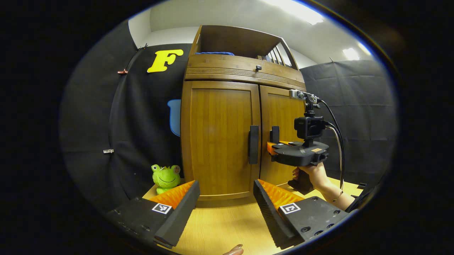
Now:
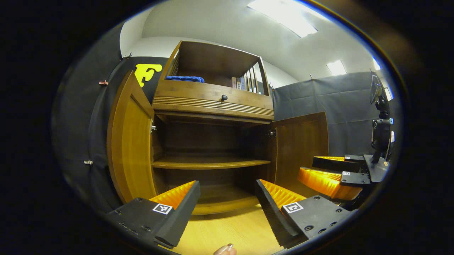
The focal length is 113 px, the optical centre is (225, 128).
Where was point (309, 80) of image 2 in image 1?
[330, 63]
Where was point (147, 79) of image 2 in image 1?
[169, 63]
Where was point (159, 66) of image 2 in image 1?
[180, 50]
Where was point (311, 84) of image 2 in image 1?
[332, 66]
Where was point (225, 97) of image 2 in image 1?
[260, 68]
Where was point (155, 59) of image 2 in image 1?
[175, 45]
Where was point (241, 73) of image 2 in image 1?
[265, 52]
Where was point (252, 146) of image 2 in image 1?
hidden
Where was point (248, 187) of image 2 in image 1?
hidden
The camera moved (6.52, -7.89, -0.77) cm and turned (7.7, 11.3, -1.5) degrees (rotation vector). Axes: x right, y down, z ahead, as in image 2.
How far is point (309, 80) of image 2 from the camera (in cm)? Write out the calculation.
In image 1: (330, 63)
Lens distortion: too large to triangulate
Depth: about 99.0 cm
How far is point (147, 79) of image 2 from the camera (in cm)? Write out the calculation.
In image 1: (169, 63)
Lens distortion: too large to triangulate
Depth: about 72.4 cm
